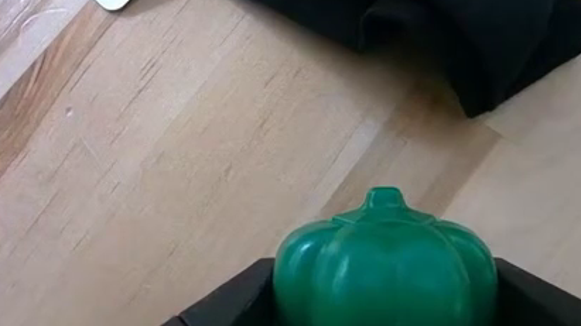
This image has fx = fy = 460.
Q1. Which is closest to the camera between the point at (287, 75) and the green toy pepper at (385, 304)? Answer in a sentence.
A1. Of the green toy pepper at (385, 304) and the point at (287, 75), the one nearer the lens is the green toy pepper at (385, 304).

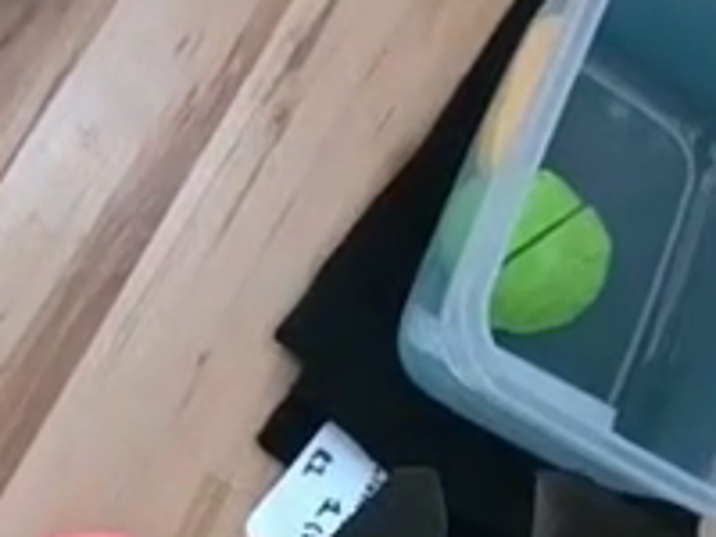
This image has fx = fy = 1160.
Q2. Which is closest to the camera between the point at (413, 234) and the point at (395, 495)? Answer in a sentence.
A2. Of the point at (395, 495) and the point at (413, 234), the one nearer the lens is the point at (395, 495).

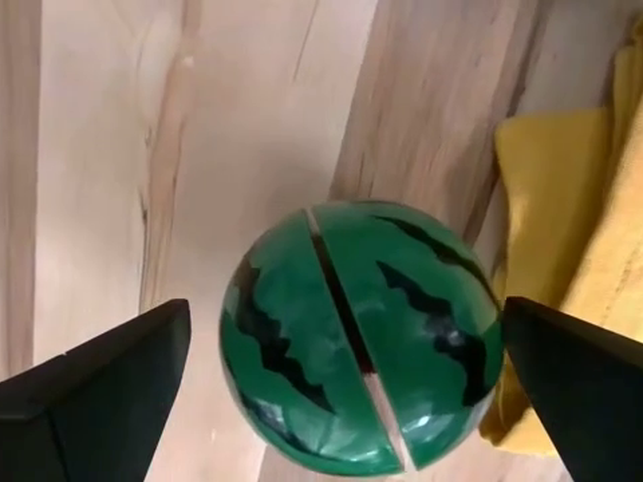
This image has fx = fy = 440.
Q3. Which is closest to the camera between the point at (119, 205) and the point at (419, 384)? Answer in a sentence.
A3. Of the point at (419, 384) and the point at (119, 205), the one nearer the lens is the point at (419, 384).

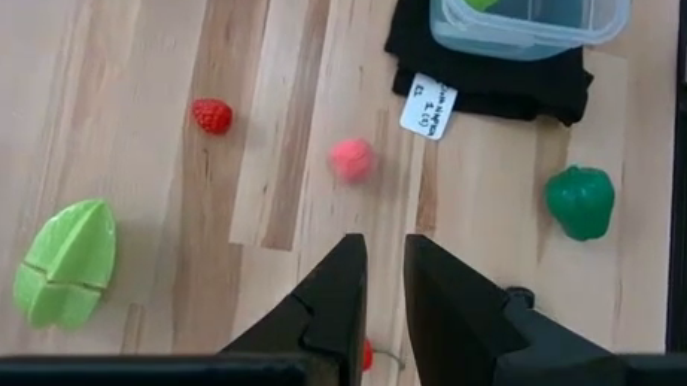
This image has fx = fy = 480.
Q4. Which is closest to the camera between the green pepper at (583, 203) and the point at (75, 240)? Answer in a sentence.
A4. Of the point at (75, 240) and the green pepper at (583, 203), the one nearer the lens is the point at (75, 240).

